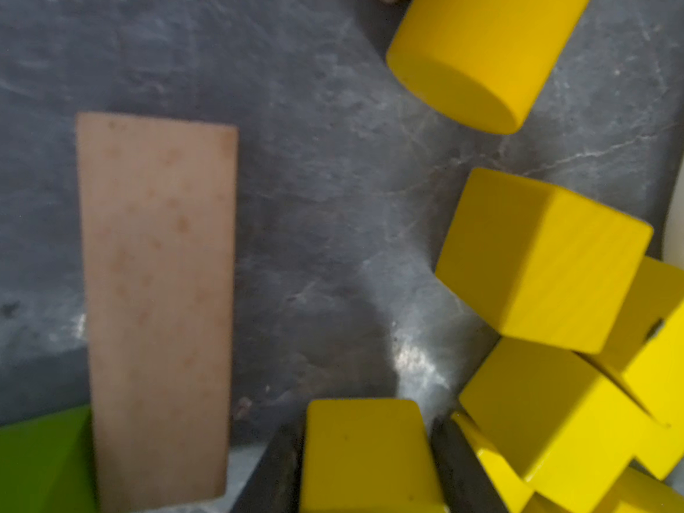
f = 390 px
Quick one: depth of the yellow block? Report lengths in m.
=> about 0.072 meters
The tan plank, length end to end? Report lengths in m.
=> about 0.074 meters
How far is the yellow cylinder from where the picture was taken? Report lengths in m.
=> about 0.065 meters
